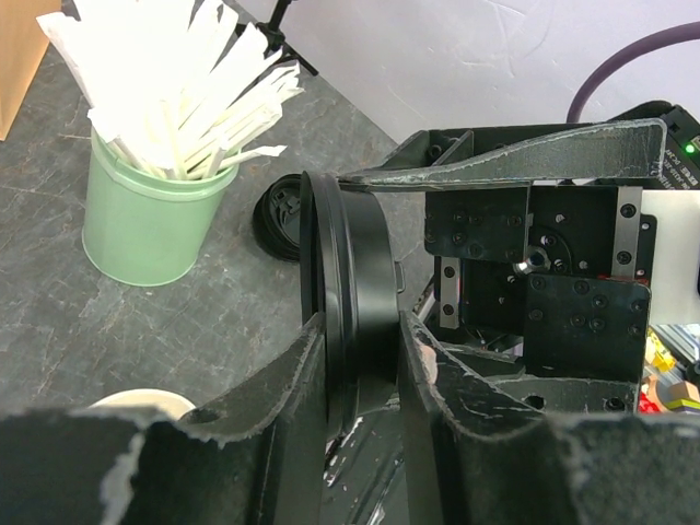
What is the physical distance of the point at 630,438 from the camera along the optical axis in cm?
3.1

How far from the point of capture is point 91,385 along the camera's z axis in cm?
38.8

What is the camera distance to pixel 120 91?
290mm

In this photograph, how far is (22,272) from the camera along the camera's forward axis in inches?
16.06

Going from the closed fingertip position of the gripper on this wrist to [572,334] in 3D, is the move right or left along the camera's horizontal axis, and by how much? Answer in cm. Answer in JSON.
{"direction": "right", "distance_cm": 9.4}

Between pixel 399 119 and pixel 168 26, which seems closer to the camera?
pixel 168 26

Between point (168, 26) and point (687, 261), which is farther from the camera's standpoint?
point (168, 26)

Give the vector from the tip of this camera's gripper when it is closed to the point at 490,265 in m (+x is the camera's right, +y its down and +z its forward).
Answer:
(0.066, -0.018, 0.086)

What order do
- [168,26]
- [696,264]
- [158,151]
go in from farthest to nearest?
[168,26], [158,151], [696,264]

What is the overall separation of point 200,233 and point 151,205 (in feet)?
0.244

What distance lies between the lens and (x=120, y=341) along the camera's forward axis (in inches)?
16.35

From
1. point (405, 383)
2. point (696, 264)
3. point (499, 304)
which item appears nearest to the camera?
point (405, 383)

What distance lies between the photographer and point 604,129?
172mm

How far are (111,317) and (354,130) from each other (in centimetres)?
45.5

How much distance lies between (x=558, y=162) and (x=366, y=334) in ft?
0.347

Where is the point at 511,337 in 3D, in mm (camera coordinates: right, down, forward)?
(83, 39, 240)

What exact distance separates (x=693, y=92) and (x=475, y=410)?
687mm

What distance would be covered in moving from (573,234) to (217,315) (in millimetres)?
354

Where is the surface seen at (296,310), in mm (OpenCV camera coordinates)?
(-57, 52, 515)

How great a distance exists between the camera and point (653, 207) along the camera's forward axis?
0.641 ft

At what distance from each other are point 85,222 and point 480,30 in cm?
55.4

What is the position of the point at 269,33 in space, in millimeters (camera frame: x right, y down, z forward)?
(-107, -307, 637)

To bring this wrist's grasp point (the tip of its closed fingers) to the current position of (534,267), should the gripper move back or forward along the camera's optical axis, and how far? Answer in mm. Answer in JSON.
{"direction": "forward", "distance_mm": 69}

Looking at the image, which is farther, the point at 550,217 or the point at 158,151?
the point at 158,151

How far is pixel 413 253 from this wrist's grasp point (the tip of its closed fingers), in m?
0.510

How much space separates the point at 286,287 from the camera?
524mm

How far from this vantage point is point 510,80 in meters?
0.668
